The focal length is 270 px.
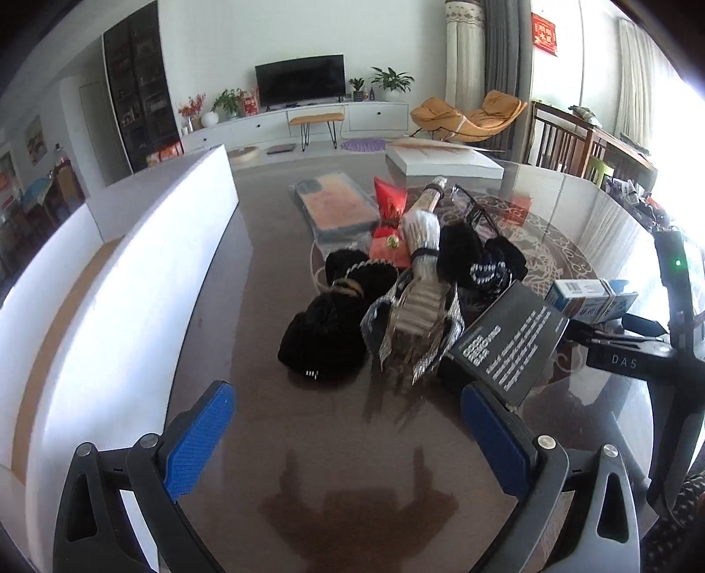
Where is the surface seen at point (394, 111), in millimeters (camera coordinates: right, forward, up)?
(487, 2207, 1961)

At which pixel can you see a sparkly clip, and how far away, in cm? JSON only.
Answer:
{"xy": [414, 321], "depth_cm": 15.4}

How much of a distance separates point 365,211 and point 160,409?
11.41 inches

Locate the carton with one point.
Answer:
[591, 300]

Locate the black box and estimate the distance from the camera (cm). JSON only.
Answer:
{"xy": [506, 344], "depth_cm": 15.0}

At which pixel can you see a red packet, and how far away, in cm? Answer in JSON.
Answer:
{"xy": [390, 201], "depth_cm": 27.1}

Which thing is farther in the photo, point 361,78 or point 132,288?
point 361,78

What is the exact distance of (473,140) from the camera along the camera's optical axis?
1.685 m

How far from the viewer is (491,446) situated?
7.7 cm

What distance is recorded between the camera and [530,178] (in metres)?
0.443

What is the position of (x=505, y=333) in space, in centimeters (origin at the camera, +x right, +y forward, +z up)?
(10.5, 15.6, -1.8)

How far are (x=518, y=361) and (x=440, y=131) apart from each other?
211.7 centimetres

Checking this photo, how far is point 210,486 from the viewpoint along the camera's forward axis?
0.425ft

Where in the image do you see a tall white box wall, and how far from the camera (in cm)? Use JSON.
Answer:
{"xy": [131, 273], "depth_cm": 14.0}

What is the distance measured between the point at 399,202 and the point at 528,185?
0.360 meters

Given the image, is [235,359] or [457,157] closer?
[235,359]

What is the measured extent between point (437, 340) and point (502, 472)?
89 millimetres

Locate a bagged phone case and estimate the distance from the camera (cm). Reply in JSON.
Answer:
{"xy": [334, 206], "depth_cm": 31.8}

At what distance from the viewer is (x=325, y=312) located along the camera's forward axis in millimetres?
173

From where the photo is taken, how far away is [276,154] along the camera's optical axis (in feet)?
7.327

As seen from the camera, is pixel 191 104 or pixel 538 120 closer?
pixel 538 120

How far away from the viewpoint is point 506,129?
5.920ft

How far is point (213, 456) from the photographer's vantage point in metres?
0.144
